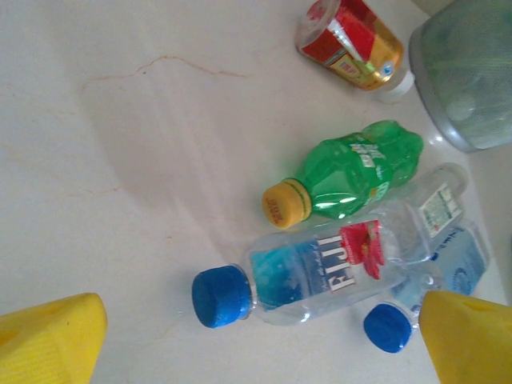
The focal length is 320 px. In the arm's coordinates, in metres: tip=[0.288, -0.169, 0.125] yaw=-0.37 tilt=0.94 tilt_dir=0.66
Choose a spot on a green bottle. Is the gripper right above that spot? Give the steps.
Green bottle: at (352, 171)
Spot straight below the gripper: (152, 303)
Error right in the image ≈ 0.115 m
Error up in the image ≈ 0.085 m
Image right, in the arm's axes = (cos(yaw), sin(yaw)) = (cos(-0.37), sin(-0.37)) = (0.932, -0.362)
Image up, in the arm's axes = (-sin(yaw), cos(yaw)) = (0.362, 0.932)
Move = error right · image right + error up · image up = 0.115 · (0.932, -0.362) + 0.085 · (0.362, 0.932) = (0.138, 0.038) m
New position = tip + move = (0.288, -0.169) + (0.138, 0.038) = (0.426, -0.131) m
Length of the move = √(0.138² + 0.038²) = 0.143 m
Lined up (within 0.02 m)? 0.143 ≥ 0.02, so no
